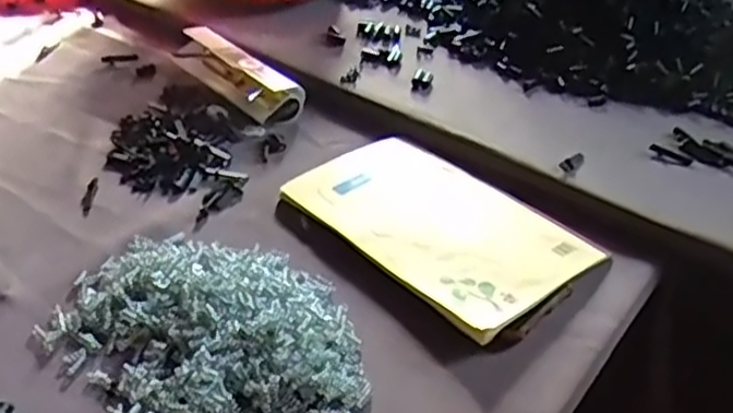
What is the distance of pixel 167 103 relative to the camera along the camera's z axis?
2.257 feet

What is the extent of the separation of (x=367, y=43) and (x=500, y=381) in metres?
0.446

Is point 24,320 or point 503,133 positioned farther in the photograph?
point 503,133

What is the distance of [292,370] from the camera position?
0.424m

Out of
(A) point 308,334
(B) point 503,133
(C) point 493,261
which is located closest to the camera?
(A) point 308,334

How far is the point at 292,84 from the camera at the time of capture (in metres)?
0.664

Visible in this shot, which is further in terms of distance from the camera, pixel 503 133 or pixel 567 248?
pixel 503 133

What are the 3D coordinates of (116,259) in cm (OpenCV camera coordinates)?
(-17.1, 3.6, 50.7)

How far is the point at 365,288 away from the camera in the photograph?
498 millimetres

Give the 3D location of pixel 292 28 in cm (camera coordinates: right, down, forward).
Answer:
(-7.9, -19.0, 79.2)

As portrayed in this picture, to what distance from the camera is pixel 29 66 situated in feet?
2.445

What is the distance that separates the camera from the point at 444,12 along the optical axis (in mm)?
820

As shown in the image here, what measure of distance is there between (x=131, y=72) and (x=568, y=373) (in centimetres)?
52.3

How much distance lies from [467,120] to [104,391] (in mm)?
380

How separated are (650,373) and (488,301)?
0.970 feet

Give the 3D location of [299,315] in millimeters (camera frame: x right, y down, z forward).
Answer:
(-41, 66, 453)

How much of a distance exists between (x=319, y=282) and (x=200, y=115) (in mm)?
244

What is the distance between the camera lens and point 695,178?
601 mm

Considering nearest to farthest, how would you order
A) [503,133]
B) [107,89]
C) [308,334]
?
[308,334] → [503,133] → [107,89]

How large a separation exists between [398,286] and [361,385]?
83mm

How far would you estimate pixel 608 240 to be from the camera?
21.85 inches

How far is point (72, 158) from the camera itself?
61.6cm

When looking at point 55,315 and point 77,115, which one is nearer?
point 55,315
